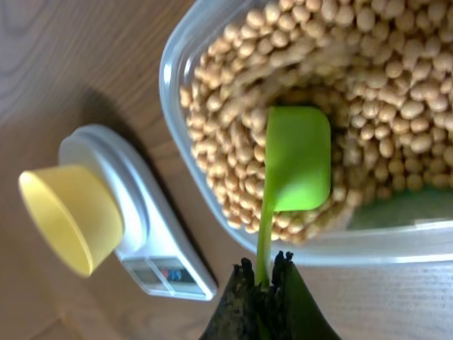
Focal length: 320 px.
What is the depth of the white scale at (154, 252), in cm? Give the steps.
Real span ≈ 21.9 cm
Edge pixels: (80, 128), (186, 298)
Apparent span = √((186 - 80)² + (298 - 128)²) = 200 px
Depth = focal length · real span / apparent span = 320 · 21.9 / 200 = 35.0 cm
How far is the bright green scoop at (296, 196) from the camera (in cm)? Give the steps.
Real span ≈ 2.5 cm
Edge pixels: (263, 194), (325, 199)
Apparent span = √((325 - 263)² + (199 - 194)²) = 62 px
Depth = focal length · real span / apparent span = 320 · 2.5 / 62 = 12.9 cm
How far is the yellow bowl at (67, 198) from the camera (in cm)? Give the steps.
Real span ≈ 10.0 cm
Edge pixels: (46, 169), (105, 257)
Apparent span = √((105 - 46)² + (257 - 169)²) = 106 px
Depth = focal length · real span / apparent span = 320 · 10.0 / 106 = 30.2 cm
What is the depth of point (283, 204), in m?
0.120
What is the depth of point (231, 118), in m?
0.147
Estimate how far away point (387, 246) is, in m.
0.117
